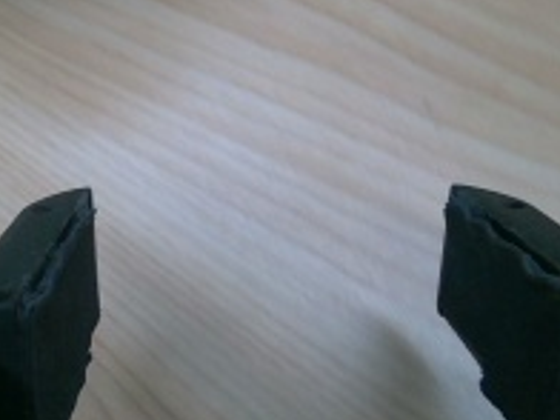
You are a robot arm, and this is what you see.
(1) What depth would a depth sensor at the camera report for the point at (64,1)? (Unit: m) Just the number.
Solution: 0.160
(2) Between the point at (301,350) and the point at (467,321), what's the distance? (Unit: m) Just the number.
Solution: 0.036
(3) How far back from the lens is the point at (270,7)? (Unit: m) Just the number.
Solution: 0.163
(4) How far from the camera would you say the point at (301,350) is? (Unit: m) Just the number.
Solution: 0.118
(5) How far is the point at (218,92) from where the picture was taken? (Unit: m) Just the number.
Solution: 0.148
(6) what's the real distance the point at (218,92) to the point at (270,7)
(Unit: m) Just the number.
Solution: 0.032
